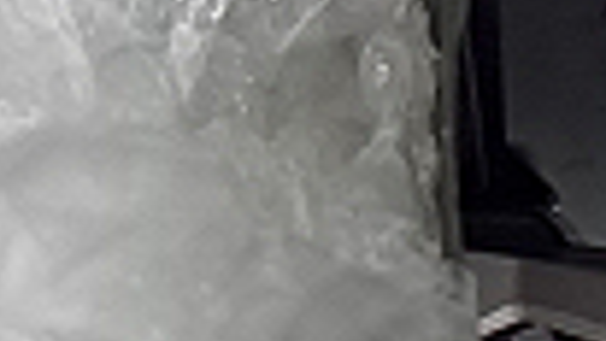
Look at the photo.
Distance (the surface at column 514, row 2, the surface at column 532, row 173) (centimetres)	17.6
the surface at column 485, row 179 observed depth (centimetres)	52.5
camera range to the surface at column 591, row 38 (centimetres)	57.8
